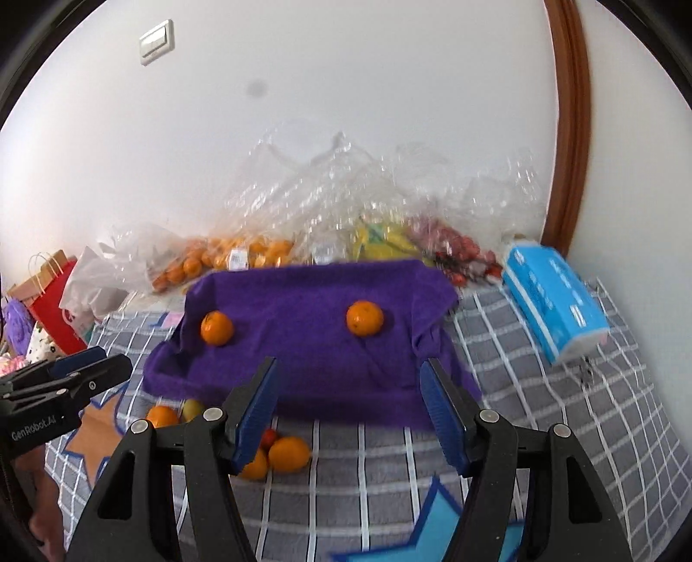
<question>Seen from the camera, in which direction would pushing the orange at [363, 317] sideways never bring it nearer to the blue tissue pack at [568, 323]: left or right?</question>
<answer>Left.</answer>
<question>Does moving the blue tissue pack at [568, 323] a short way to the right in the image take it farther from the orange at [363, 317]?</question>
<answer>Yes.</answer>
